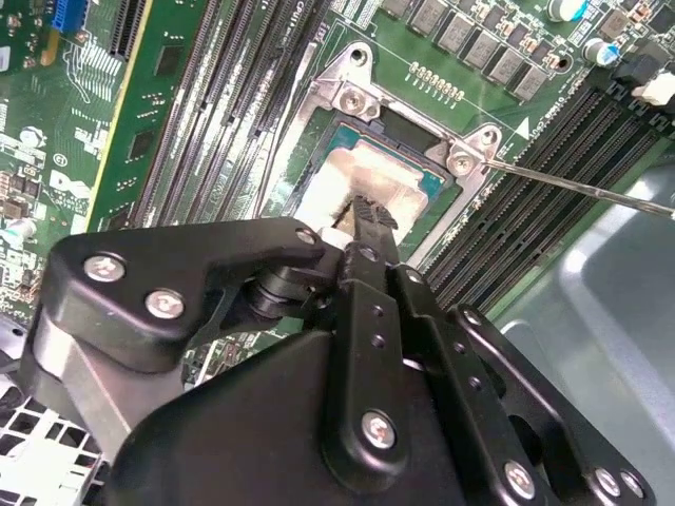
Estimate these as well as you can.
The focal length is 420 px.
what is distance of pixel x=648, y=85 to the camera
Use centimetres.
~13.0 centimetres

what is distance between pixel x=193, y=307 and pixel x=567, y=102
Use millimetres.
~145 millimetres

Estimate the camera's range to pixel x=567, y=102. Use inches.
~5.8 inches

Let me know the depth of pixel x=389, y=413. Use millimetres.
~66 millimetres

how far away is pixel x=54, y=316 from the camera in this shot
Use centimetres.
~6.5 centimetres

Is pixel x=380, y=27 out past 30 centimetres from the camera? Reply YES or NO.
NO

